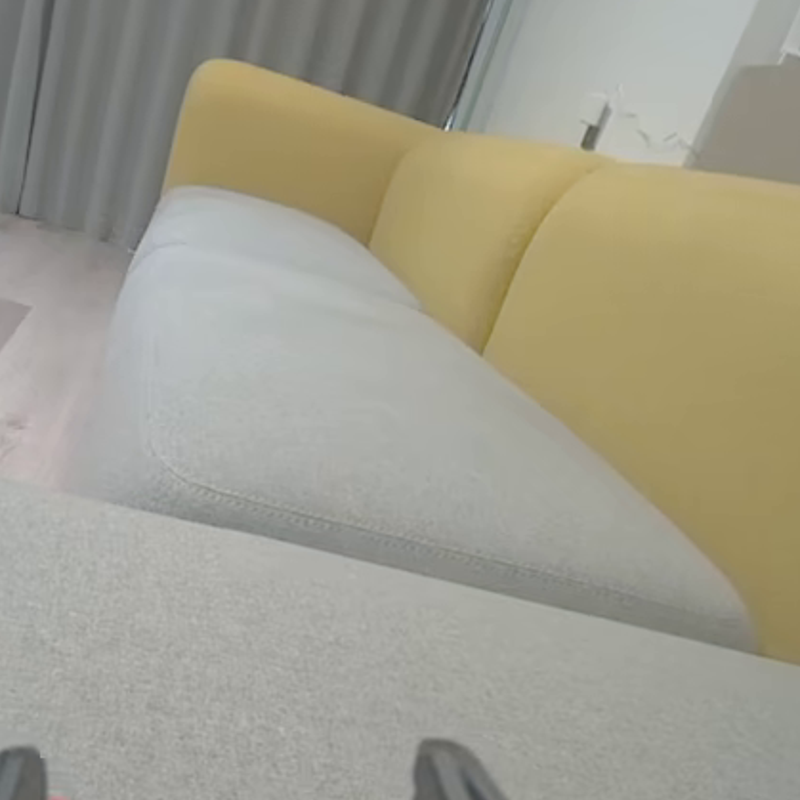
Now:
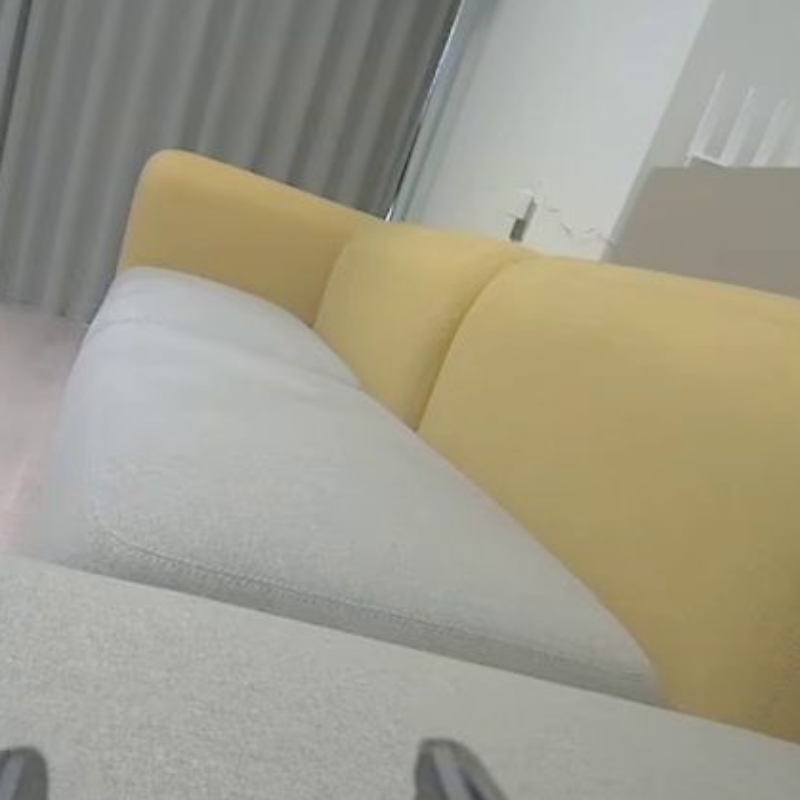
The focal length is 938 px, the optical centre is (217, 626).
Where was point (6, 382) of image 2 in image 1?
[50, 311]
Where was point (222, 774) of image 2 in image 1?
[313, 743]
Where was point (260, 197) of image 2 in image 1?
[313, 108]
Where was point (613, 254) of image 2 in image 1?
[698, 161]
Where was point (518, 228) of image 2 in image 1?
[591, 135]
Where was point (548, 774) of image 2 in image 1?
[667, 738]
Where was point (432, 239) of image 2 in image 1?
[500, 149]
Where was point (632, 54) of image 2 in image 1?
out of view
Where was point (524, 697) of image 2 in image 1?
[628, 649]
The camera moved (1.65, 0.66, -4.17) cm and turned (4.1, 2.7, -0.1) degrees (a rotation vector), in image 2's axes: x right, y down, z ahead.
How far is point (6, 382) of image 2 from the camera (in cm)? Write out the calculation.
Same point in image 1: (50, 311)
Lens distortion: small
With the camera's turn undone = (50, 311) rotated by (-4.1, -2.7, 0.1) degrees = (8, 381)
Parallax in x = 8 - 6 = 2 px, too small to triangulate
Depth by eye ≈ 235.7 cm
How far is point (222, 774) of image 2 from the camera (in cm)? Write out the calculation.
Same point in image 1: (313, 743)
Lens distortion: small
With the camera's turn undone = (313, 743) rotated by (-4.1, -2.7, 0.1) degrees = (269, 811)
Parallax in x = 269 - 222 = 47 px
Pixels from centre = 269 - 217 = 52 px
Depth = (focal length · move right - pixels from centre · move ahead) / parallax = (938 · 1.65 - 52 · (-4.17)) / 47 = (1547.7 - (-216.84)) / 47 = 1764.54 / 47 = 37.5 cm
